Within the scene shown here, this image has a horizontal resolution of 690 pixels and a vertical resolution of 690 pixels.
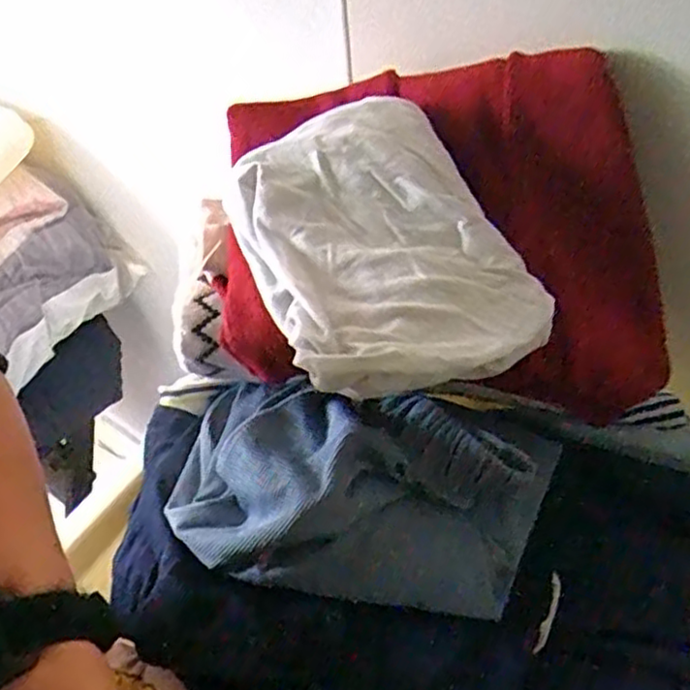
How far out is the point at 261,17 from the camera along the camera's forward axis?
0.640 meters

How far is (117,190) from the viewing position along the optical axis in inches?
37.93

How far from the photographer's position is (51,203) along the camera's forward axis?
0.956 metres

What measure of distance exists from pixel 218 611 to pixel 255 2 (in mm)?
516

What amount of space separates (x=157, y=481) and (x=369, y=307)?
0.193m

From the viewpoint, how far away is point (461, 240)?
37.9cm

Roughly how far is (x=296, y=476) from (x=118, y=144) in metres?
0.707

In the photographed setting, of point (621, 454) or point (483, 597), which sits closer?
point (483, 597)

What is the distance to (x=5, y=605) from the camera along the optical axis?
25.8 cm

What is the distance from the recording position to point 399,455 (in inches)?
15.41

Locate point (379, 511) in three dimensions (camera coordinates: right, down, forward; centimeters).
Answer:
(1.9, 9.2, 39.2)

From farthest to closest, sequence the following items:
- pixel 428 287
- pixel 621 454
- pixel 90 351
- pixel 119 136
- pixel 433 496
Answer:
1. pixel 90 351
2. pixel 119 136
3. pixel 621 454
4. pixel 433 496
5. pixel 428 287

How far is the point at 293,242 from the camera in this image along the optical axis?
0.378 metres

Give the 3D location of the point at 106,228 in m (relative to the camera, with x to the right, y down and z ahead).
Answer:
(-0.337, -0.165, 0.996)

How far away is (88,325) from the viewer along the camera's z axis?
3.369 feet

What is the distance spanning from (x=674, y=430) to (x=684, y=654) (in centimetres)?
13.6

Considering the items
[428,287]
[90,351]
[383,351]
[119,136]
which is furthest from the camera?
[90,351]

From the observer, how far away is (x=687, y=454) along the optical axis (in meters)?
0.435

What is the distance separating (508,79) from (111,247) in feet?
2.394

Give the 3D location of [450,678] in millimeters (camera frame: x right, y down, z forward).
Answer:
(56, 176, 372)

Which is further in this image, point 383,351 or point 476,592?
point 476,592

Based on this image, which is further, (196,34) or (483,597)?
(196,34)

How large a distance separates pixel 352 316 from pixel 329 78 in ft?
1.018
